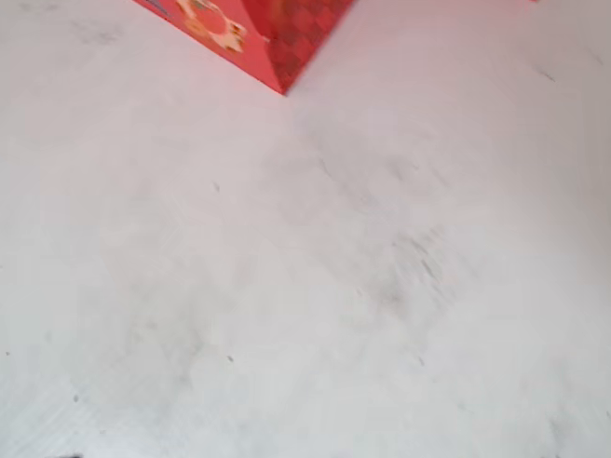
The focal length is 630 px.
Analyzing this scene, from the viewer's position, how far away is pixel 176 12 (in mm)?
401

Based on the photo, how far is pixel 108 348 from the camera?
372 mm

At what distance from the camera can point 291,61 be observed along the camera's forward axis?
38.0 cm

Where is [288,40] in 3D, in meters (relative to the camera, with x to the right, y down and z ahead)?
(-0.009, -0.107, 0.367)

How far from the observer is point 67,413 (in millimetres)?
368

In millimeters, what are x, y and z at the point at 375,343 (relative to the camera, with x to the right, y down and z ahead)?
(38, 53, 329)

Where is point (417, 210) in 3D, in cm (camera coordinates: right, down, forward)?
(6.3, -1.1, 34.3)

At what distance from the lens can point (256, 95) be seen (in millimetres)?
397

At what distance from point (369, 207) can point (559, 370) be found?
0.124 metres

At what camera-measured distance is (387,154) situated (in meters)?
0.358

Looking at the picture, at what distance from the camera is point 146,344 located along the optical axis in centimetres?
36.6

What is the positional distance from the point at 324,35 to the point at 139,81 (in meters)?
0.132

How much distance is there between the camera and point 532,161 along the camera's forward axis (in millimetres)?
332

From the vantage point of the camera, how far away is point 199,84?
41.3 cm

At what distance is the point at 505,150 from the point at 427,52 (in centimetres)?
7.8

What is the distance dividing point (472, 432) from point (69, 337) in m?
0.230

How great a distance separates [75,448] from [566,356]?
0.847 feet

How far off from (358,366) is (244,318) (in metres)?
0.068
